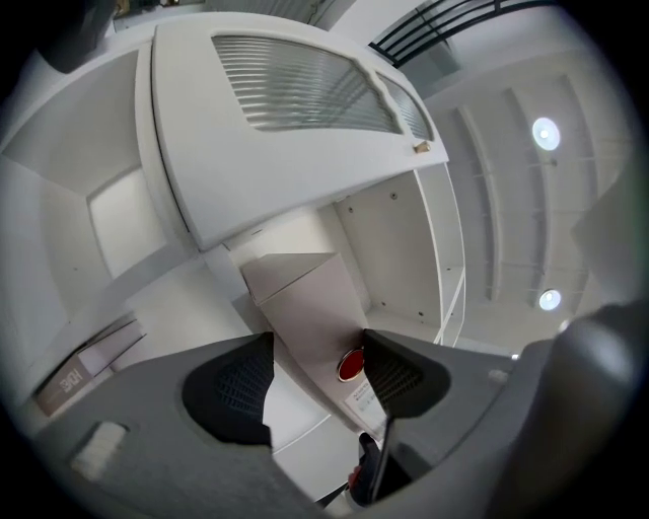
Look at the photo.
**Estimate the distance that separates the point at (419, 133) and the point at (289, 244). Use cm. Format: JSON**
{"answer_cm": 41.3}

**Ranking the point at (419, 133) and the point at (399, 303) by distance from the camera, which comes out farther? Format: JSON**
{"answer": "point at (399, 303)"}

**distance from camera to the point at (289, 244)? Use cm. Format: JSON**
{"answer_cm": 37.1}

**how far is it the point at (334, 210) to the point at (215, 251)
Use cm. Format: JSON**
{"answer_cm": 39.1}

